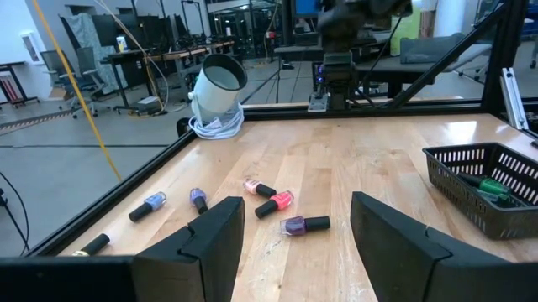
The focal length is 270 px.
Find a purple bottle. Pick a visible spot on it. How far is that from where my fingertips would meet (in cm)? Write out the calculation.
Where the fingertips would meet: pixel (296, 201), depth ≈ 11.0 cm
Purple bottle: pixel (296, 226), depth ≈ 34.3 cm
Forward = object depth − fingertip depth = 34.3 − 11.0 = 23.3 cm
Right of the fingertips ≈ 2.1 cm
Down from the fingertips ≈ 7.2 cm
Distance = √(forward² + right² + down²) = √(23.3² + 2.1² + 7.2²) = 24.5 cm
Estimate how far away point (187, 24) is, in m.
4.066
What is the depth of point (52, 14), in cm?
399.7
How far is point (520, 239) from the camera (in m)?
0.302
